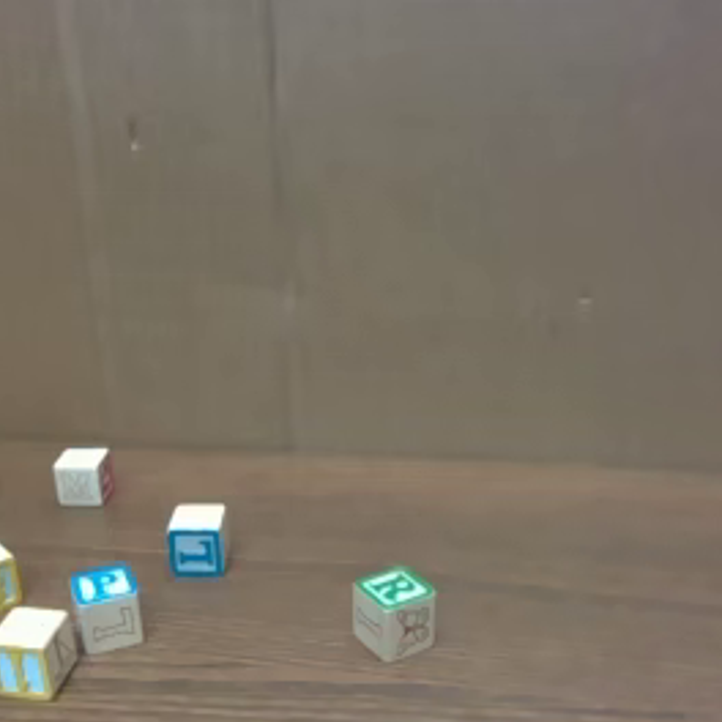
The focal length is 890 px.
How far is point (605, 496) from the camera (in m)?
0.55
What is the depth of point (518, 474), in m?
0.59
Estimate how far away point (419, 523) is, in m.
0.54
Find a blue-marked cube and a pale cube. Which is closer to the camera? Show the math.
Blue-marked cube: at (201, 520), depth ≈ 49.3 cm
Pale cube: at (31, 646), depth ≈ 39.6 cm
Depths: 39.6 < 49.3
Closer: pale cube
